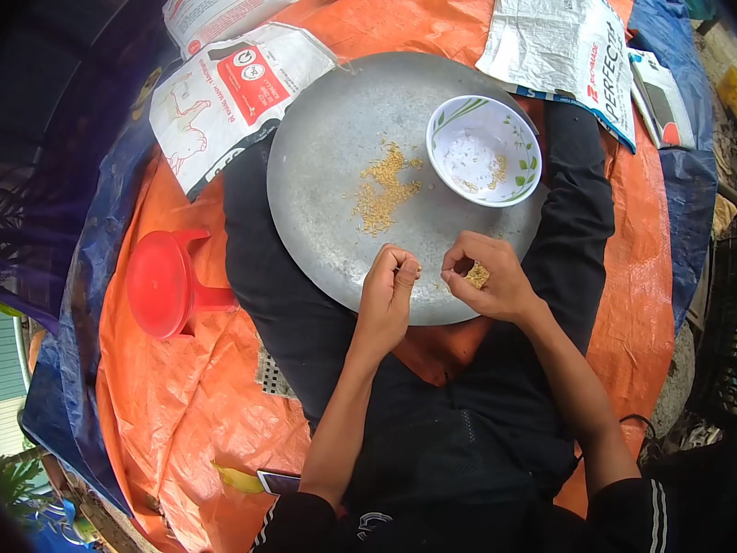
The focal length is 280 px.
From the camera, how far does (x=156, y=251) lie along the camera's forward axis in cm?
42.5

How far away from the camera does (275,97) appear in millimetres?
449

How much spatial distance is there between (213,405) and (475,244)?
656mm

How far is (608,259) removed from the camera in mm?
406

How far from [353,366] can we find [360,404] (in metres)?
0.053

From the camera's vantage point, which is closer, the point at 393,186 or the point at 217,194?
the point at 393,186

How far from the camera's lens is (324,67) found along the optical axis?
403 mm

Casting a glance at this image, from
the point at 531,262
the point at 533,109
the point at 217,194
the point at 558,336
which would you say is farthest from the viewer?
the point at 217,194

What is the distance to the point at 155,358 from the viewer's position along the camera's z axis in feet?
1.817

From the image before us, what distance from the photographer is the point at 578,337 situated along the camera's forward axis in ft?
1.036

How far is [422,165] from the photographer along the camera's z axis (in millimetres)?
458

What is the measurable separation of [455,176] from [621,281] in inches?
15.35

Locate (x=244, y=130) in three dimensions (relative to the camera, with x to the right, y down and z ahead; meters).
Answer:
(-0.241, -0.282, 0.458)

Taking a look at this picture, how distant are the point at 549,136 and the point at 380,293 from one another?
43.7 centimetres

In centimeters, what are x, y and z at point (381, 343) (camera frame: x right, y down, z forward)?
(1.4, 7.3, 30.2)

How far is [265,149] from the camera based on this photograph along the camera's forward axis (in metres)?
0.459

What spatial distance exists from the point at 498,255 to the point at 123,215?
0.884 m

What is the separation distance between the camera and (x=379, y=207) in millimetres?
456

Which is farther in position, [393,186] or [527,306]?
[393,186]

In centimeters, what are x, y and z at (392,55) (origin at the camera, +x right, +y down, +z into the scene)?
(4.4, -42.3, 41.8)

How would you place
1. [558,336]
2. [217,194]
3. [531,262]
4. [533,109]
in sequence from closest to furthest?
[558,336]
[531,262]
[533,109]
[217,194]

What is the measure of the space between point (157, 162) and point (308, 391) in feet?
2.573

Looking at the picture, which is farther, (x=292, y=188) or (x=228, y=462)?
(x=228, y=462)
